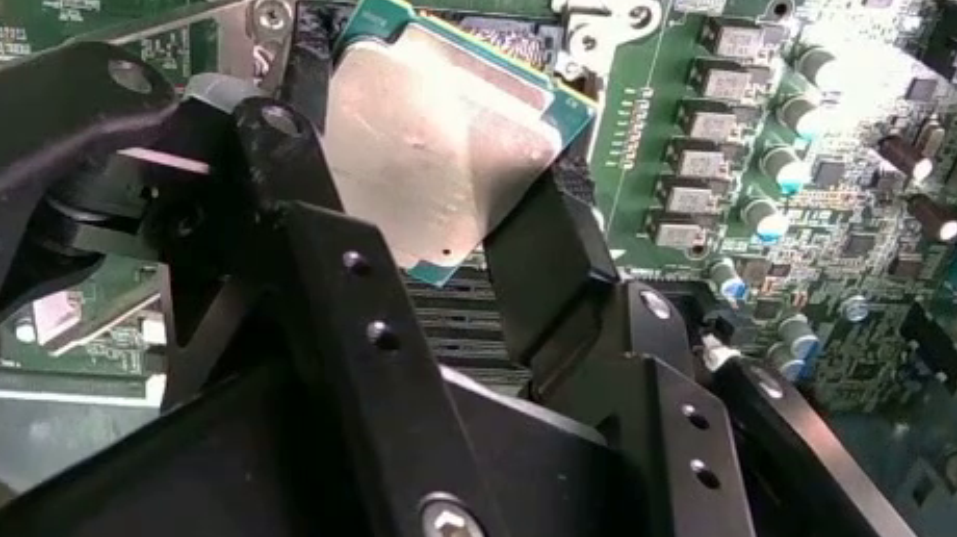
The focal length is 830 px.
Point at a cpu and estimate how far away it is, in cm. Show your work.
Pixel: (437, 123)
Endpoints: (329, 96), (521, 197)
Span in the image = sqrt((521 - 329)**2 + (197 - 96)**2) = 217 px
Actual span ~ 3.9 cm
Distance from the camera = focal length * actual span / span in the image = 830 * 3.9 / 217 = 14.9 cm
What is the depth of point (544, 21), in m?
0.184
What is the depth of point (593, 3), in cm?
18.1
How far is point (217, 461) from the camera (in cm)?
6.8
